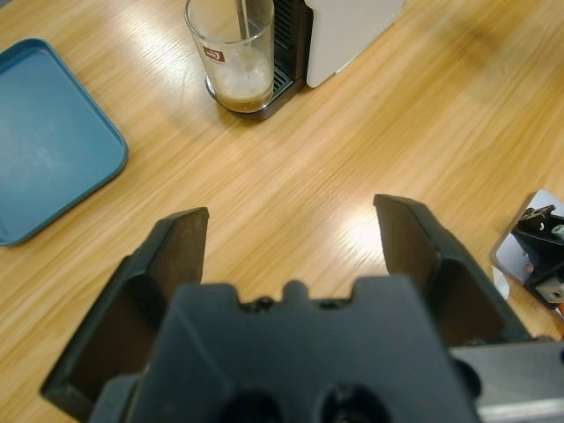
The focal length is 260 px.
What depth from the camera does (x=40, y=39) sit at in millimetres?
307

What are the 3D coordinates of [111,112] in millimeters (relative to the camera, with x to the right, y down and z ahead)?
(-204, -135, 301)

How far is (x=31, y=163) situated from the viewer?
0.922 feet

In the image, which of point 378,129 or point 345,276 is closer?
point 345,276

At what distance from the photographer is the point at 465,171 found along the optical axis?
0.986ft

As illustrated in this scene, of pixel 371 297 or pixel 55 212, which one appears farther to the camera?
pixel 55 212

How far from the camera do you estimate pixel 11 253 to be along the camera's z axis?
0.847ft

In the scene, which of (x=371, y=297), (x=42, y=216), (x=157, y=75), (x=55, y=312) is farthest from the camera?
(x=157, y=75)

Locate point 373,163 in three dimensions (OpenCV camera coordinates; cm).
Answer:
(9.7, -7.4, 29.9)

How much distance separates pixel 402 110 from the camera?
1.041 ft

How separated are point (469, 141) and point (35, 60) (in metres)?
0.543

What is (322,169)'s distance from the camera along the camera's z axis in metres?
0.295

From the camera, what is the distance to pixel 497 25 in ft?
1.179

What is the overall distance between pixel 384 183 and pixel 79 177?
1.093ft

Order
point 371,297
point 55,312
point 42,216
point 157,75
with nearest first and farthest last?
point 371,297 < point 55,312 < point 42,216 < point 157,75

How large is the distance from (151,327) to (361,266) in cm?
22.3

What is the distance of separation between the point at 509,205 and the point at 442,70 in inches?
7.50

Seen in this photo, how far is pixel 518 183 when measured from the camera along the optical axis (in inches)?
11.80

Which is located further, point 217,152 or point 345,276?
point 217,152

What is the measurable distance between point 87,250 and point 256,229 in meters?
0.170

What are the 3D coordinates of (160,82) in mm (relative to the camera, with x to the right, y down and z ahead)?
(-153, -176, 313)

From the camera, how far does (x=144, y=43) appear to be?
1.069 feet
